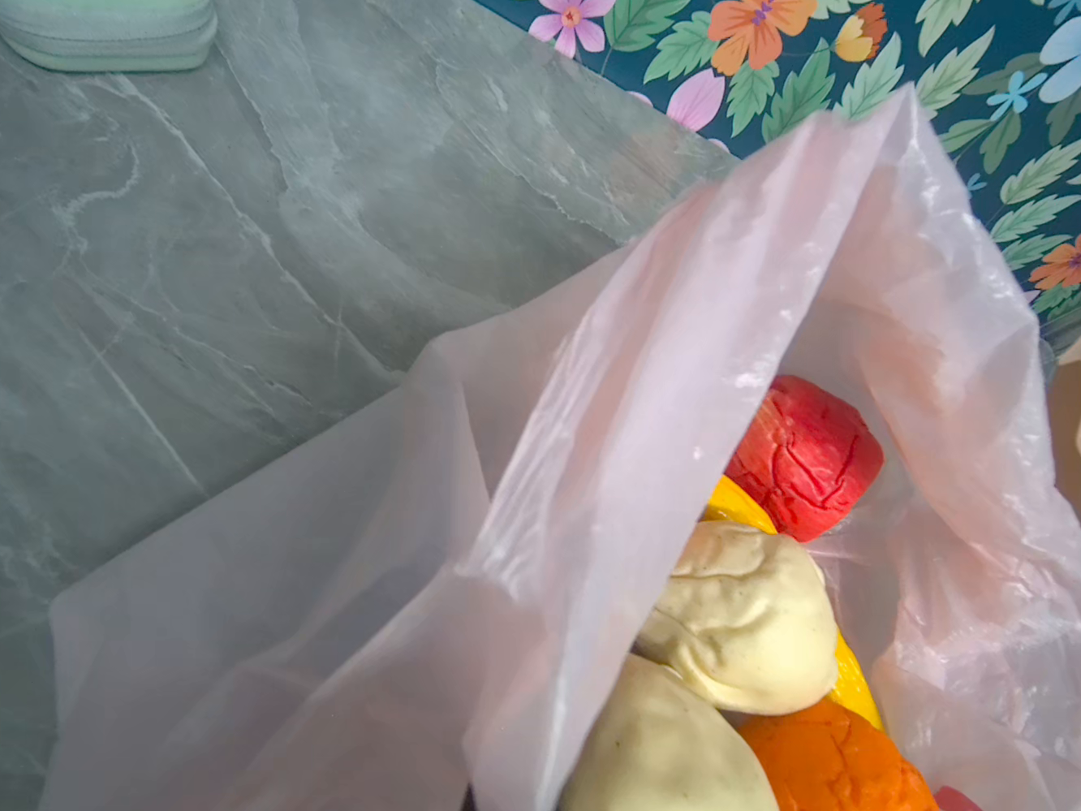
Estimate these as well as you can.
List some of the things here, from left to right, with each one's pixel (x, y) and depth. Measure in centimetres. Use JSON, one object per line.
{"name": "cream dough ball", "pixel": [744, 617], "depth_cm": 16.9}
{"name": "red dough ball", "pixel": [807, 456], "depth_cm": 22.4}
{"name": "yellow dough piece", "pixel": [851, 692], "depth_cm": 20.4}

